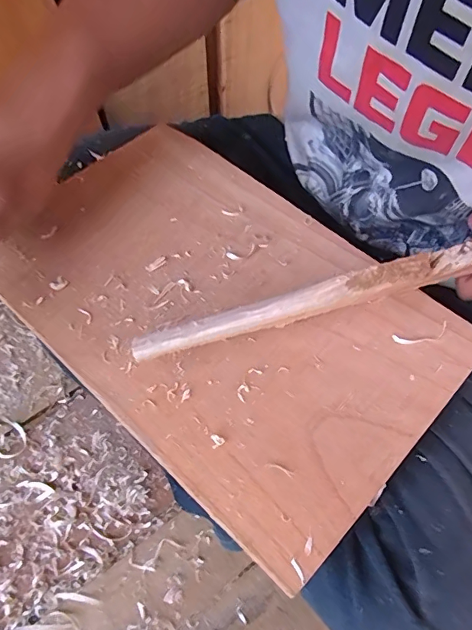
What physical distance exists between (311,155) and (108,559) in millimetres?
420

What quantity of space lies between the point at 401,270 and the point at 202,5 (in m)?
0.239

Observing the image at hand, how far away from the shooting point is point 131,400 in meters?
0.282

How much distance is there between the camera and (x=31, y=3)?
403mm

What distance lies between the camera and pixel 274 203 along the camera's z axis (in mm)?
369

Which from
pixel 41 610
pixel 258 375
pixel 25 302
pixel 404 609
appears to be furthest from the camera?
pixel 41 610

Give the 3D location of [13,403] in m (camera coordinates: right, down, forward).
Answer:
(-0.243, 0.099, 0.518)

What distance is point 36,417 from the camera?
0.513 meters

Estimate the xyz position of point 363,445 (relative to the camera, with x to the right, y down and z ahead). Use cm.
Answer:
(7.5, 7.8, 26.2)

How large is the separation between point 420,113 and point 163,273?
192 millimetres

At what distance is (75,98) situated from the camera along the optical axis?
30.1cm

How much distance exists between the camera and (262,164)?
0.440 m

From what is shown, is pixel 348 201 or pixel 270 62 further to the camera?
pixel 270 62

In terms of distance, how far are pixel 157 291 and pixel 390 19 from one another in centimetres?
20.7

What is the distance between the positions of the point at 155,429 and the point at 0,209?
16.1 cm

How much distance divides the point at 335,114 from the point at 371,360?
0.176 meters

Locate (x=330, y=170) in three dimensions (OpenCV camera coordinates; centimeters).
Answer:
(7.8, -11.7, 38.6)

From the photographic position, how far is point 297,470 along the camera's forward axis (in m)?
0.255

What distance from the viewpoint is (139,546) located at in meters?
0.441

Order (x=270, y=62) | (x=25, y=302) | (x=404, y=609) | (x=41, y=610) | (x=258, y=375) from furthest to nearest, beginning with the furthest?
(x=270, y=62), (x=41, y=610), (x=25, y=302), (x=258, y=375), (x=404, y=609)

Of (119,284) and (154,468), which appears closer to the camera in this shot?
(119,284)

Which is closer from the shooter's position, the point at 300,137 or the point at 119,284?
the point at 119,284

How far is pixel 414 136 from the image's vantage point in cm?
29.0
